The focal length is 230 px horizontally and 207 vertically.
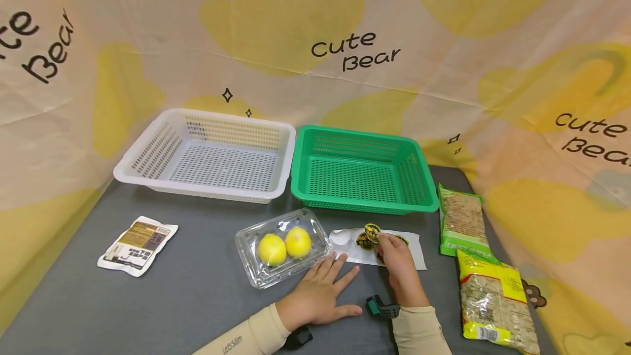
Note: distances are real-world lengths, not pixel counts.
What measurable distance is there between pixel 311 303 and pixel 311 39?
555mm

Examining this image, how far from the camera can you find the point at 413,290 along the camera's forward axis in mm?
424

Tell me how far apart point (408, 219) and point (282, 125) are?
0.458 m

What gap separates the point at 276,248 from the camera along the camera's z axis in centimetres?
48.0

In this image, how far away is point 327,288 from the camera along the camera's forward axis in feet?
1.499

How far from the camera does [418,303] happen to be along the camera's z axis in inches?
16.54

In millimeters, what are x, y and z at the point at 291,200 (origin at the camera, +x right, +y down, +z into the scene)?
(-74, 69, 623)

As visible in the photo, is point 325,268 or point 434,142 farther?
point 434,142

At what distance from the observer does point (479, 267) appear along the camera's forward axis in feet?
1.713

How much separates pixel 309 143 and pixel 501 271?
574 millimetres

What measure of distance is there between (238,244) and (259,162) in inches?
11.46

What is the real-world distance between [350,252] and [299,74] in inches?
18.59

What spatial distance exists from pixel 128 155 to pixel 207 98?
232 millimetres

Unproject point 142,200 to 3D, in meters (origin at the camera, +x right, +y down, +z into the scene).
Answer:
(-0.420, 0.063, 0.553)

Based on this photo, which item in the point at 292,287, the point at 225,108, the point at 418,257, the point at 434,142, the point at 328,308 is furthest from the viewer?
the point at 434,142

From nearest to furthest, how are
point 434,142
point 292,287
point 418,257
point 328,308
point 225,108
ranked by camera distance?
point 328,308
point 292,287
point 418,257
point 225,108
point 434,142

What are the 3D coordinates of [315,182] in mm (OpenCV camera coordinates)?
(-10, 16, 661)

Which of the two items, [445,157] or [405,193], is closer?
[405,193]

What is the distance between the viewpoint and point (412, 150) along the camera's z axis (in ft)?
2.250

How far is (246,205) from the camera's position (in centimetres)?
59.3

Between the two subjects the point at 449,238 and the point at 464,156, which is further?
the point at 464,156

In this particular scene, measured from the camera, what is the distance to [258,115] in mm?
640

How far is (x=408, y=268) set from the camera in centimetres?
45.0
